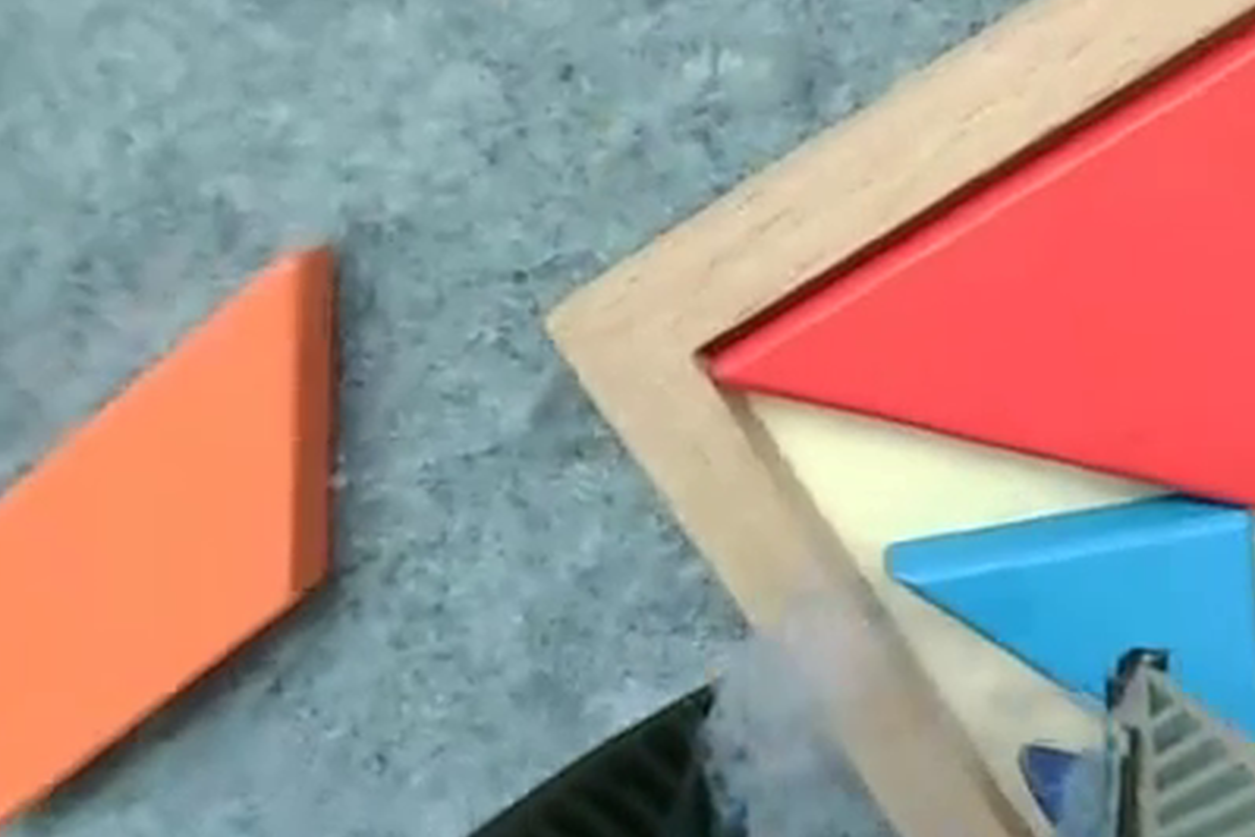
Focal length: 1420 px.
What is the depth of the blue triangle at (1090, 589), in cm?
13.5
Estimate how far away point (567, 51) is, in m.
0.127
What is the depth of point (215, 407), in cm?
13.0
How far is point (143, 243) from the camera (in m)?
0.134
